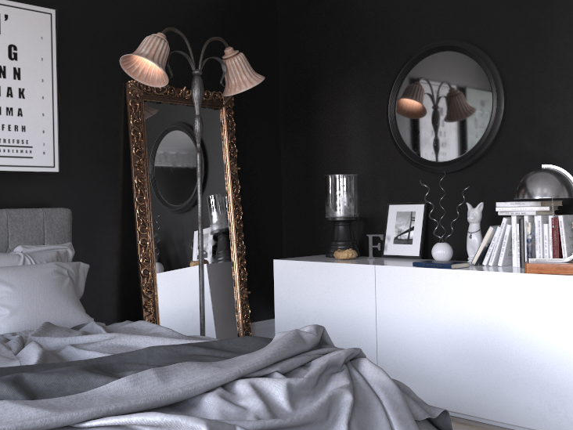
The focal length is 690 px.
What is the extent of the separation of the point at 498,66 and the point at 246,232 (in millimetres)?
2322

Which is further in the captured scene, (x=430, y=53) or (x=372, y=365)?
(x=430, y=53)

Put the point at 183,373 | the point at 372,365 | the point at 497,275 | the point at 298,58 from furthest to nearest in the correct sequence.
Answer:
1. the point at 298,58
2. the point at 497,275
3. the point at 372,365
4. the point at 183,373

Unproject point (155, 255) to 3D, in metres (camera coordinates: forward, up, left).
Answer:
(4.87, -0.29, 0.92)

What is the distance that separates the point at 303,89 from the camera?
579cm

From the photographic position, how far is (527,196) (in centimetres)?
375

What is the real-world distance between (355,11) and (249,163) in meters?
1.47

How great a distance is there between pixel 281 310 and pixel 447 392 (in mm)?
1406

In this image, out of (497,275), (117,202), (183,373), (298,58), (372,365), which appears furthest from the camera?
(298,58)

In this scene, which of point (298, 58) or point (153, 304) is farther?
point (298, 58)

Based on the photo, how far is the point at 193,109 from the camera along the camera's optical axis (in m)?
5.25

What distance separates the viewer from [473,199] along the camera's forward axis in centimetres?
474

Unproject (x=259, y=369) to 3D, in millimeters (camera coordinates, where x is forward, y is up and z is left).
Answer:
(2449, -542, 96)

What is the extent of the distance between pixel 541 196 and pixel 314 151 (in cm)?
234

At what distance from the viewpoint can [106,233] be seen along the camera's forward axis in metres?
4.74

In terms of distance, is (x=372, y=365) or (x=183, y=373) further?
(x=372, y=365)

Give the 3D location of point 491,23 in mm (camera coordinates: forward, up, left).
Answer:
(4614, 1263, -1357)

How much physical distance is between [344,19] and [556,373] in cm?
310

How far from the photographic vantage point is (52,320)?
3.57 metres

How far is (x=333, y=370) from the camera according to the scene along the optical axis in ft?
8.36

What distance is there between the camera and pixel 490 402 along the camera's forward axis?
3982mm

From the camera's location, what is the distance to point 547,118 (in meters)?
4.38

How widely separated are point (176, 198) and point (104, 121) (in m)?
0.76
